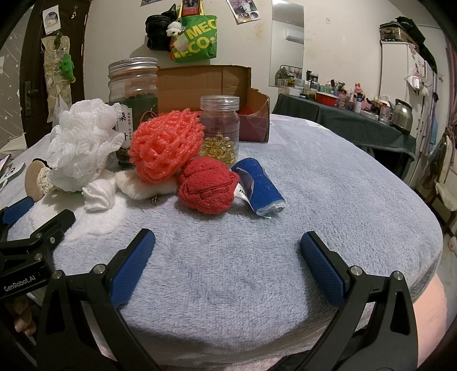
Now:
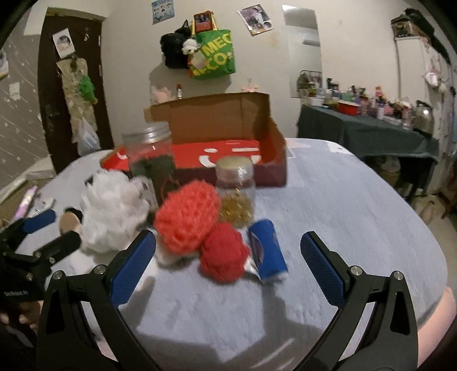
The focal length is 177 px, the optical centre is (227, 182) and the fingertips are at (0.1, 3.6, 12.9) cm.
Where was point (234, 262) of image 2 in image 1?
[222, 185]
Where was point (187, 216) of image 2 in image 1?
[169, 130]
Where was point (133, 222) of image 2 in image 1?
[105, 148]
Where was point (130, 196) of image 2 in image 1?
[107, 120]
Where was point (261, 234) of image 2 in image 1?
[249, 168]
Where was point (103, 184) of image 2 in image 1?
[80, 104]
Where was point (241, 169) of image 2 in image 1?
[227, 98]
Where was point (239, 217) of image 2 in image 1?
[221, 157]
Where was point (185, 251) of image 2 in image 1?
[162, 174]
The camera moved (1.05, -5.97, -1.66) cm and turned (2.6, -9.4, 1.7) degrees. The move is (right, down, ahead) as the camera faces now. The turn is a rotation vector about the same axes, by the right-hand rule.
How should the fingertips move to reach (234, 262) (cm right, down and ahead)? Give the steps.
In image 1: (222, 185)
Lens distortion: too large to triangulate
Estimated depth ≈ 13.5 cm
Right of the camera ≈ 0.6 cm
Down from the camera ≈ 6.6 cm
Offset = (right, down, depth) - fingertips = (0.6, 6.6, 13.5) - (0.1, 3.6, 12.9) = (0.5, 3.0, 0.6) cm
If I closed now, would that point be between the fingertips? no
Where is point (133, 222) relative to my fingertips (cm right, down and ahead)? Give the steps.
In image 1: (105, 148)
Lens distortion: too large to triangulate
Estimated depth ≈ 15.6 cm
Right of the camera ≈ -9.3 cm
Down from the camera ≈ 4.0 cm
Offset = (right, down, depth) - fingertips = (-9.3, 4.0, 15.6) - (0.1, 3.6, 12.9) = (-9.4, 0.4, 2.7) cm
If I closed now, would that point be between the fingertips? no
